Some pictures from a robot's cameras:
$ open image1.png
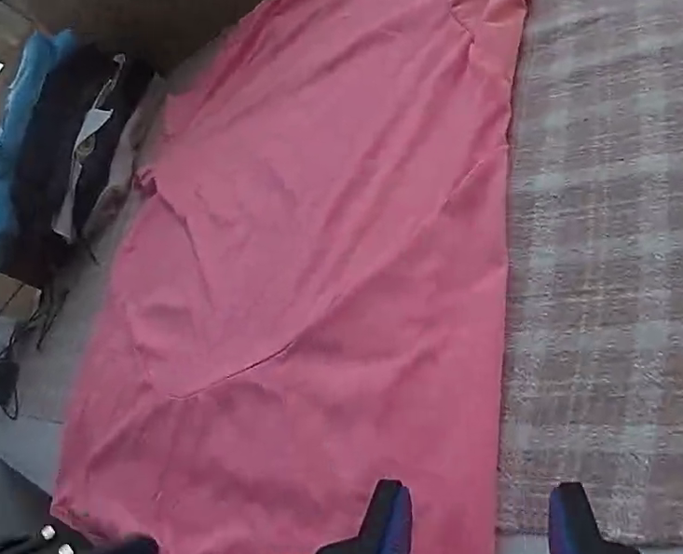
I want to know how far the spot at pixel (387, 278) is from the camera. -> about 0.275 m
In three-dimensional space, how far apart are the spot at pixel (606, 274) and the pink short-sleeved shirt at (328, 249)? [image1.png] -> about 0.164 m
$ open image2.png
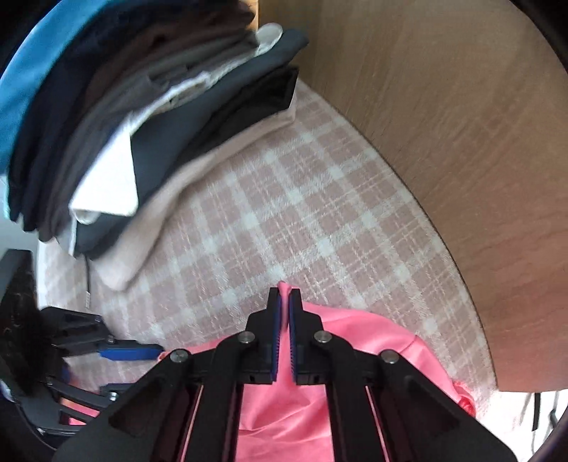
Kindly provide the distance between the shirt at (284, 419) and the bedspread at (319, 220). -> about 0.131 m
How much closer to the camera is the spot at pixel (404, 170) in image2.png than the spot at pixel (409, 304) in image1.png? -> 0.124 m
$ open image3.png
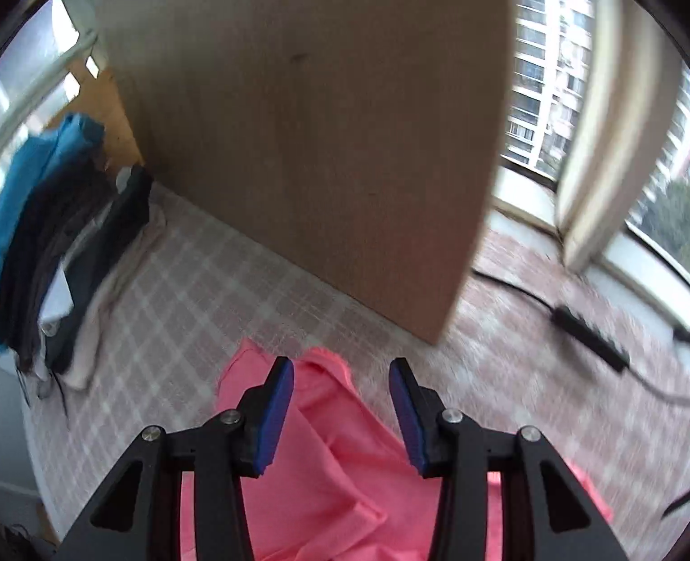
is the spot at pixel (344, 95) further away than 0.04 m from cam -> yes
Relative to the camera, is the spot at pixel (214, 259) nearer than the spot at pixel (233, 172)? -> no
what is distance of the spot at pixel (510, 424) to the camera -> about 0.124 m
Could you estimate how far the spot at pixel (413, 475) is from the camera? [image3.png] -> about 0.122 m
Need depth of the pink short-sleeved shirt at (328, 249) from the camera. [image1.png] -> about 0.319 m
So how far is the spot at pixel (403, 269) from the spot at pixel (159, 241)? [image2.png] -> about 0.185 m
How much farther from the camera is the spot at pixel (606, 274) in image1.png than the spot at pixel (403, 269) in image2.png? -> 0.072 m
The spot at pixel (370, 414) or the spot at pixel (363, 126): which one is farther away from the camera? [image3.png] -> the spot at pixel (370, 414)
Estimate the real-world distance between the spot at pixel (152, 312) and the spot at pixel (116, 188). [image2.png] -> about 0.098 m
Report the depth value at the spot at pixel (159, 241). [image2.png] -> about 0.161 m
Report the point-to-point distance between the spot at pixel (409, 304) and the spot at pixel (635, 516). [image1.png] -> about 0.139 m
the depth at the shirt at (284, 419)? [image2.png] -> about 0.098 m
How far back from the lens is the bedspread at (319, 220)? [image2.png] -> about 0.142 m
